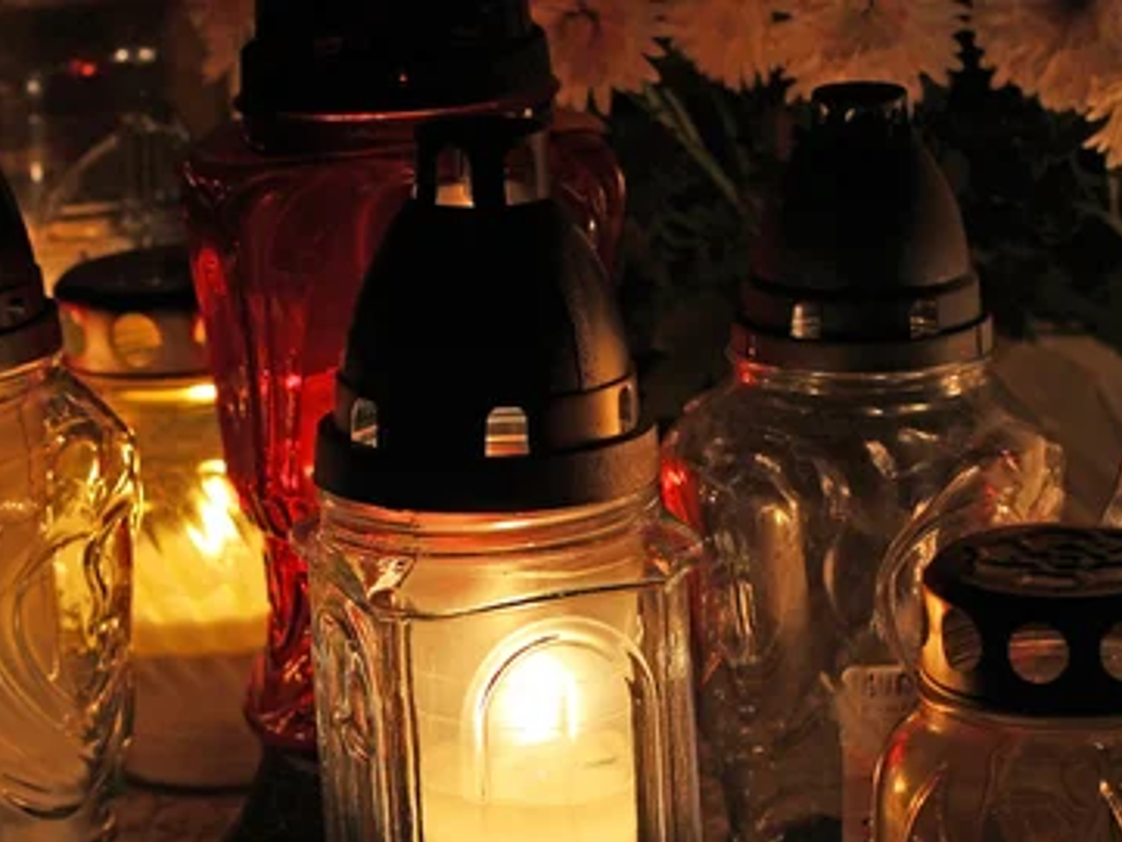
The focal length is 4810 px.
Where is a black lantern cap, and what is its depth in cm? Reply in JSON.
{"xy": [483, 355], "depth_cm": 117.5}
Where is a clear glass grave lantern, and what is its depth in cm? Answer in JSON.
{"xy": [505, 678], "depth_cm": 121.7}
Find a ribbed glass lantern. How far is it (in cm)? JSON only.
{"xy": [834, 517], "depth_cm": 129.0}
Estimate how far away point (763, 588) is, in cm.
130.4
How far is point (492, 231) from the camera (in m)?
1.18
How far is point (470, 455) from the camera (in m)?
1.18
